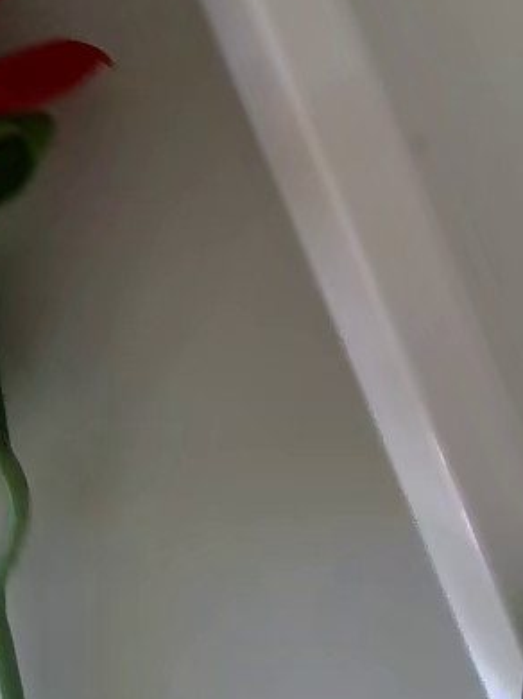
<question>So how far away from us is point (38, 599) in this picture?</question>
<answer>14.9 cm</answer>
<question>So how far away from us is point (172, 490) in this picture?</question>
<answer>14.6 cm</answer>
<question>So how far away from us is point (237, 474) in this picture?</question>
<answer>14.6 cm</answer>
